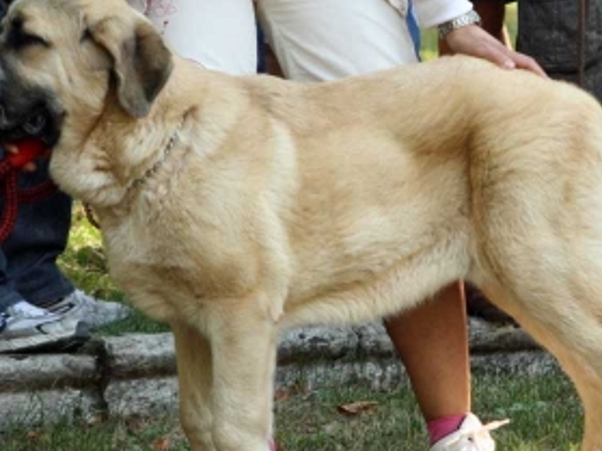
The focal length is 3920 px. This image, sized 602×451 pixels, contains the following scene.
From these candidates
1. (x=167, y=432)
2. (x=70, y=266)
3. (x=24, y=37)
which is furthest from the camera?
(x=70, y=266)

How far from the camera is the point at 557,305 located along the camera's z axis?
9518 mm

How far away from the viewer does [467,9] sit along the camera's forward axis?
10.3m

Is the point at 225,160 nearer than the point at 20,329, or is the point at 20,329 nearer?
the point at 225,160

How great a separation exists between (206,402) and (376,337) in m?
2.52

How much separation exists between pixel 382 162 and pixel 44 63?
960 millimetres

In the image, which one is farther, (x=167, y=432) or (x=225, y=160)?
(x=167, y=432)

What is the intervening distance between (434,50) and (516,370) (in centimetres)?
1422

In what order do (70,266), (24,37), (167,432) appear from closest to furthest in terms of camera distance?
(24,37) → (167,432) → (70,266)

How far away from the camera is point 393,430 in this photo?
440 inches

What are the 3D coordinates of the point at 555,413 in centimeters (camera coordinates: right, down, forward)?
(73, 54, 1125)

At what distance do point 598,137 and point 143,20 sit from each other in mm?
1241

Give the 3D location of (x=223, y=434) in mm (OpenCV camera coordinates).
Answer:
(-183, 493, 9243)

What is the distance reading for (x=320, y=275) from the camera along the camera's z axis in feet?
31.1

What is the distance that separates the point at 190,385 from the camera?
986 centimetres

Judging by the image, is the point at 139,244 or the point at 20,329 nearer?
the point at 139,244

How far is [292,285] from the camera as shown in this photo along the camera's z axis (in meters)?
9.39

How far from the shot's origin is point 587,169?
9.51m

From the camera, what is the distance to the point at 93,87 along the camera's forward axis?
9.07 metres

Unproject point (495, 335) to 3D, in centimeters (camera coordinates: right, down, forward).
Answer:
(62, 35, 1247)

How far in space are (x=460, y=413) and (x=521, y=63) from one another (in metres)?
0.94

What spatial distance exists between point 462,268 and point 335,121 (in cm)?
51

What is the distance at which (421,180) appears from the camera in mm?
9598
